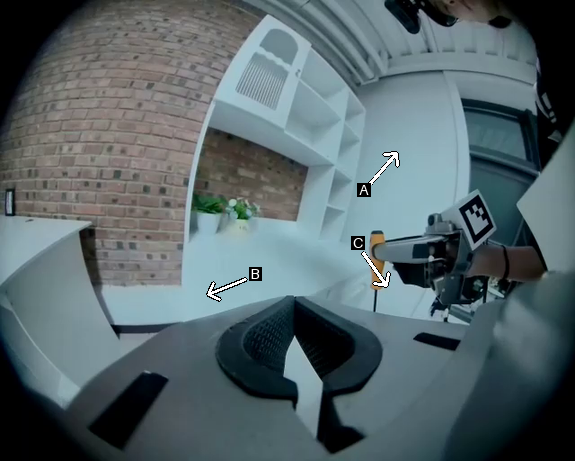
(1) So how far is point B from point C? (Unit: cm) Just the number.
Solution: 120.4
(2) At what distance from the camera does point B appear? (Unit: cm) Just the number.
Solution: 23.4
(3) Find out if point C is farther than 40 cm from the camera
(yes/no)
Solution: Yes
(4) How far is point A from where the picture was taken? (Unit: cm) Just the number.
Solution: 93.2
